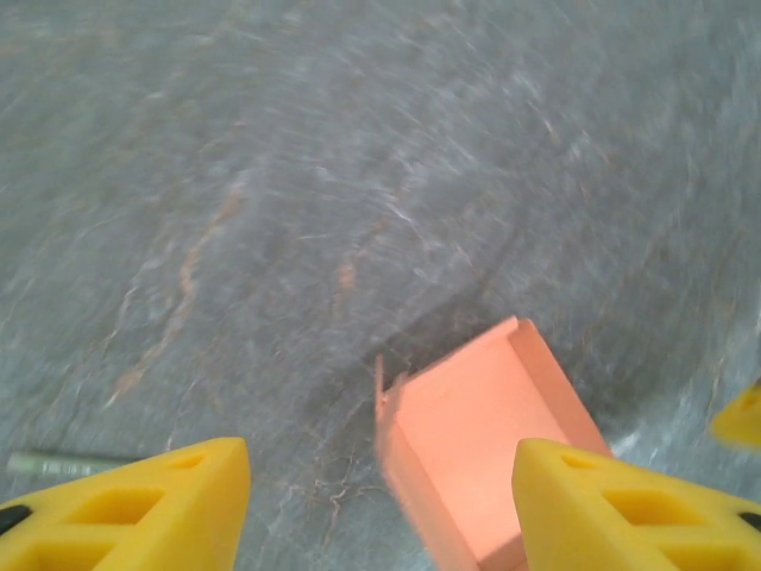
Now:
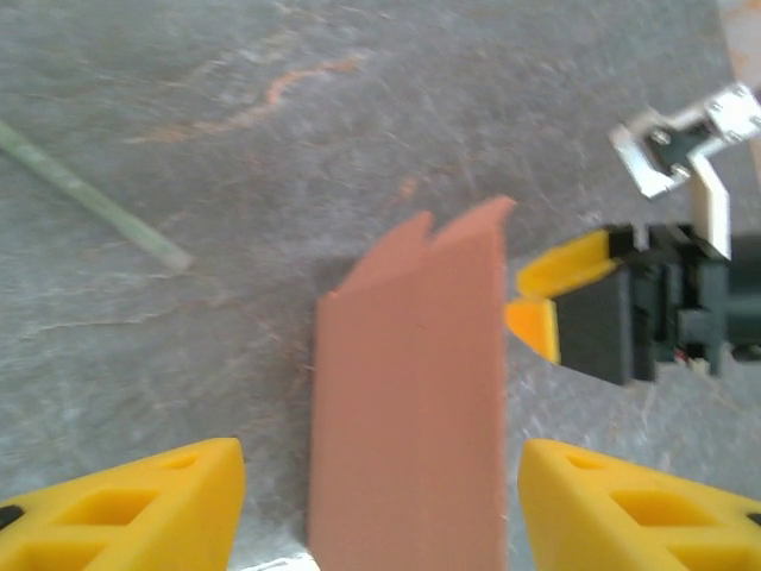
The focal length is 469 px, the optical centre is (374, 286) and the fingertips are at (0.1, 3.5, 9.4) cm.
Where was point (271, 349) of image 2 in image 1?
[297, 498]
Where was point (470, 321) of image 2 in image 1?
out of view
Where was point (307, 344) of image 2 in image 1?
[326, 478]
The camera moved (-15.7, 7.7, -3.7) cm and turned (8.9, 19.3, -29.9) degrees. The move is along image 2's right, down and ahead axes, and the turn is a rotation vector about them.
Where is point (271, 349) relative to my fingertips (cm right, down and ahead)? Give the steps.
Match in image 1: (297, 498)
Lens distortion: small
With the camera's turn undone = (297, 498) rotated by (-8.9, -19.3, 29.9) degrees = (-42, 503)
Disparity in x = -42 − 271 = -313 px
Pixels from centre = -42 − 374 = -416 px
Depth = (focal length × move right − pixels from centre × move ahead) / disparity = (469 × (-15.7) − (-416) × (-3.7)) / (-313) = (-7363.3 − 1539.2) / (-313) = -8902.5 / (-313) = 28.4 cm
Right of the camera = (x − centre x) × depth / focal length = (271 − 374) × 28.4 / 469 = -6.2 cm
Down from the camera = (y − centre y) × depth / focal length = (349 − 286) × 28.4 / 469 = 3.8 cm
From the fingertips = (right, down, depth) − fingertips = (-6.2, 3.8, 28.4) − (0.1, 3.5, 9.4) = (-6.3, 0.3, 19.0) cm
Between the fingers? no
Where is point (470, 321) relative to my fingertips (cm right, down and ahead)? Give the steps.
Match in image 1: out of view, so can't triangulate
Depth by eye ≈ 14.4 cm
Right of the camera = (x − centre x) × depth / focal length = (470 − 374) × 14.4 / 469 = 2.9 cm
Down from the camera = (y − centre y) × depth / focal length = (321 − 286) × 14.4 / 469 = 1.1 cm
From the fingertips = (right, down, depth) − fingertips = (2.9, 1.1, 14.4) − (0.1, 3.5, 9.4) = (2.8, -2.4, 5.0) cm
Between the fingers? no
